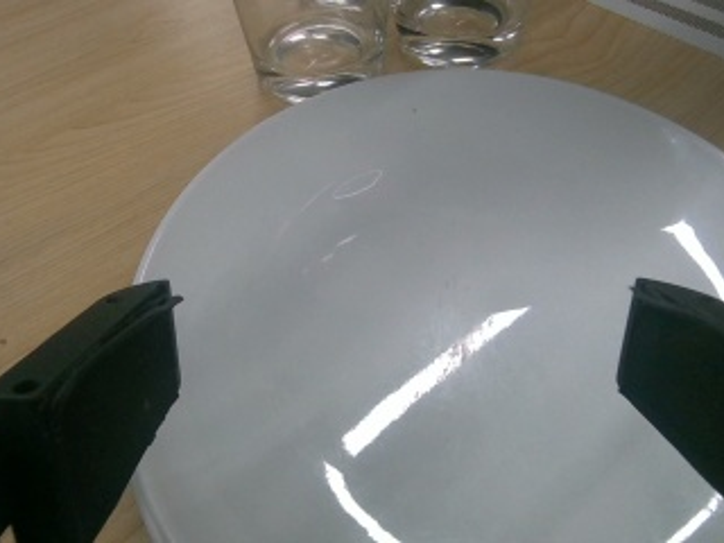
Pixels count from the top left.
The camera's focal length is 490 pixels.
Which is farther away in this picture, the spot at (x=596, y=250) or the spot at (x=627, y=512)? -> spot at (x=596, y=250)
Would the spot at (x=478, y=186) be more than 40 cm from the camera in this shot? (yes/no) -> no
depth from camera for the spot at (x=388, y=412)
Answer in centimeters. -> 13.9
